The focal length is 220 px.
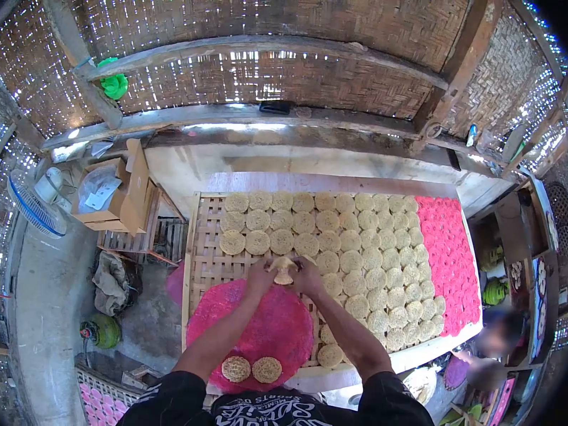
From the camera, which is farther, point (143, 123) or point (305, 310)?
point (143, 123)

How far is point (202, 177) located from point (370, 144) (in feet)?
2.478

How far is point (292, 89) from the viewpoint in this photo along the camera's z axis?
0.674m

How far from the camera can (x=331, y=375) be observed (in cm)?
51.1

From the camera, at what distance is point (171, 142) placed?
767mm

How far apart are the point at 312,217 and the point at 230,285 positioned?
0.340 meters

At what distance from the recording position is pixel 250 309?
1.523 feet

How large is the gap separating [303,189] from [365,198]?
0.234 metres

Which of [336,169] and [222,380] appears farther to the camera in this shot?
[336,169]

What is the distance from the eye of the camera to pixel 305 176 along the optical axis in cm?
80.8

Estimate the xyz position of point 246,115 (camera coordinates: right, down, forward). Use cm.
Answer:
(-12.9, -34.8, 71.3)

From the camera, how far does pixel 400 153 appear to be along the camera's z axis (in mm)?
898

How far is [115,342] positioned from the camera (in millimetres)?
861

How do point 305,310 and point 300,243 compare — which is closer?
point 305,310

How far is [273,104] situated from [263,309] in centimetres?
67.9

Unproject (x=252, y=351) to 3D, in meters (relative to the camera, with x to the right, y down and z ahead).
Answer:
(-0.079, 0.384, 0.509)

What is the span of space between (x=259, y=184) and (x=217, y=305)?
0.433m

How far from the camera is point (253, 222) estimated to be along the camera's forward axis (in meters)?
0.691

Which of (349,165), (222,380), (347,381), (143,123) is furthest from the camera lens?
(349,165)

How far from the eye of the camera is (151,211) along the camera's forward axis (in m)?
0.906

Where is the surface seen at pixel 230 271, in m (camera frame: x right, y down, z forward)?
(-0.158, 0.177, 0.627)

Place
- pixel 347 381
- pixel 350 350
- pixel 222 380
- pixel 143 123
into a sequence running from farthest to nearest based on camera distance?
pixel 143 123
pixel 347 381
pixel 222 380
pixel 350 350

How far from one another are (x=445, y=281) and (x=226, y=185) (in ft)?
3.008
